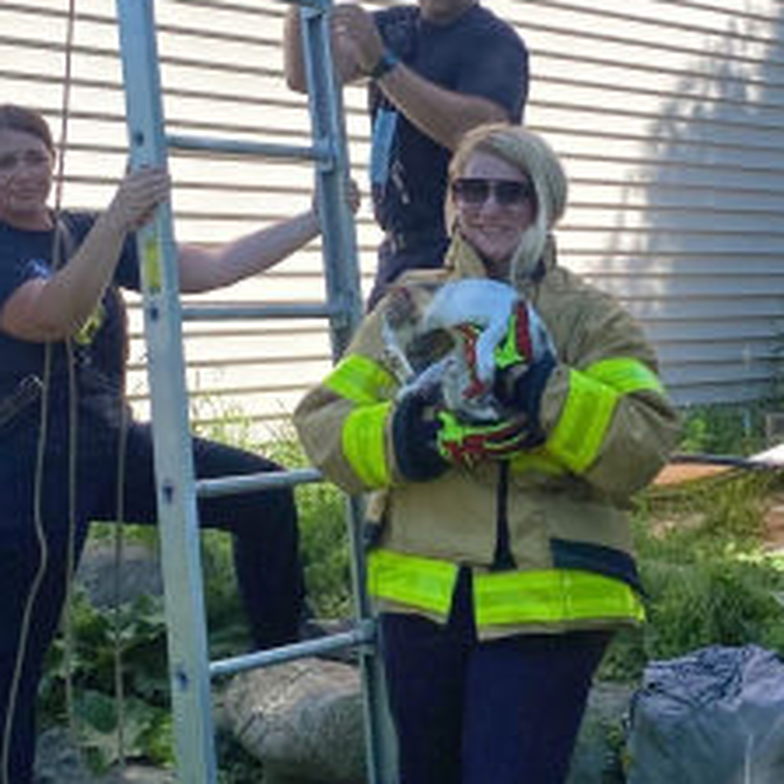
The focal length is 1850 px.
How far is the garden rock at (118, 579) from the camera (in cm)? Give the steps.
Endpoints: (76, 577), (161, 577)
True size: about 24.6 cm
Size in the image = 161 - 76 = 85 px
Distance = focal length * true size / size in the image = 1850 * 24.6 / 85 = 535.4 cm
